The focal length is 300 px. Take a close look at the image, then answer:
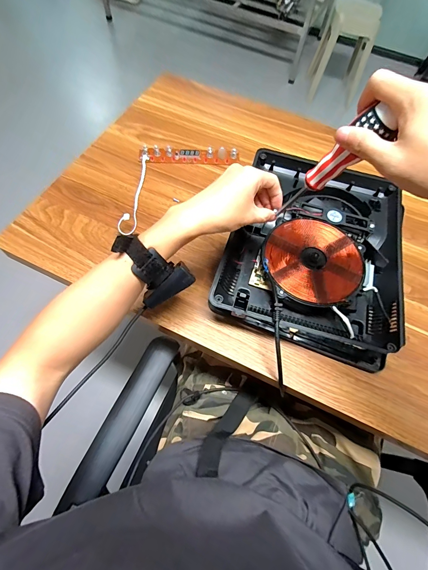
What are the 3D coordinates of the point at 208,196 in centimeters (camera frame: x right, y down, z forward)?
(-0.6, -10.5, 35.8)

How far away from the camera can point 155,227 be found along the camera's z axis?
1.151ft

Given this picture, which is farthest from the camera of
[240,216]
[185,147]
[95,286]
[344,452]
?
[185,147]

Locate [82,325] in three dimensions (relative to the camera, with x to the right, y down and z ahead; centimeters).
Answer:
(-14.2, 4.4, 32.4)

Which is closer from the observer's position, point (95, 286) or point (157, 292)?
point (95, 286)

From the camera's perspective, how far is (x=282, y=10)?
6.333ft

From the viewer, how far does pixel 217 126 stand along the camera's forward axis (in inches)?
27.20

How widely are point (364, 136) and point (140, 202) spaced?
410mm

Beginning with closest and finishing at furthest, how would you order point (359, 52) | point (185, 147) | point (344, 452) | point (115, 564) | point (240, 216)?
point (115, 564), point (240, 216), point (344, 452), point (185, 147), point (359, 52)

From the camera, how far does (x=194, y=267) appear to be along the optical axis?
19.82 inches

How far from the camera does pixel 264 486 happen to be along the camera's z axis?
426mm

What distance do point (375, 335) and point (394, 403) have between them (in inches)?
3.82

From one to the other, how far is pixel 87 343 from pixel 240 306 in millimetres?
206

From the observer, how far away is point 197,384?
58.7 cm

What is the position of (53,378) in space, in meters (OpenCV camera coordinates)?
(-0.176, 0.103, 0.329)

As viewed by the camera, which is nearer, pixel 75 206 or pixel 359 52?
pixel 75 206

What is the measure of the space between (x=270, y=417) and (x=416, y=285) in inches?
13.50

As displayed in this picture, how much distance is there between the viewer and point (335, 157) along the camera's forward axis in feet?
0.995

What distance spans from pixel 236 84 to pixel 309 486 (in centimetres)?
252.0

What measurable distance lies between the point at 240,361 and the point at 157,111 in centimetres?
60.0

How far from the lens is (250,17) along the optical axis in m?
1.995

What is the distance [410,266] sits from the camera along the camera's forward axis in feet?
1.768

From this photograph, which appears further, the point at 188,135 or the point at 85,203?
the point at 188,135
